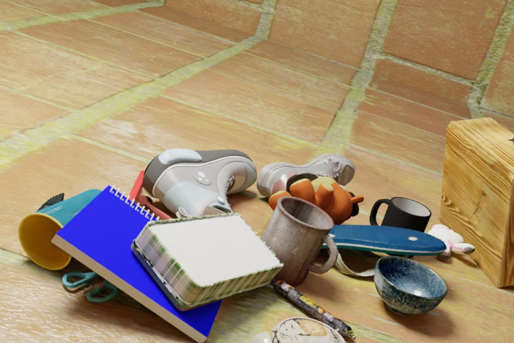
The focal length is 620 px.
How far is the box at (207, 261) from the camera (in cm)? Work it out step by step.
Endpoints: (139, 261), (280, 261)
Physical size: about 18.7 cm
Size in the image = 280 - 139 = 141 px
Depth = focal length * physical size / size in the image = 620 * 18.7 / 141 = 82.2 cm
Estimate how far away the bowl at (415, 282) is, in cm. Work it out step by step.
Endpoints: (375, 286), (447, 286)
Physical size: about 11.0 cm
Size in the image = 447 - 375 = 72 px
Depth = focal length * physical size / size in the image = 620 * 11.0 / 72 = 94.7 cm
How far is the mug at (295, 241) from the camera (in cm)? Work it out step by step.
Endpoints: (291, 196), (291, 285)
Physical size: about 13.3 cm
Size in the image = 285 - 196 = 89 px
Depth = focal length * physical size / size in the image = 620 * 13.3 / 89 = 92.7 cm
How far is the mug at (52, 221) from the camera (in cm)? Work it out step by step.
Endpoints: (89, 189), (53, 270)
Physical size: about 11.8 cm
Size in the image = sqrt((89 - 53)^2 + (270 - 189)^2) = 89 px
Depth = focal length * physical size / size in the image = 620 * 11.8 / 89 = 82.2 cm
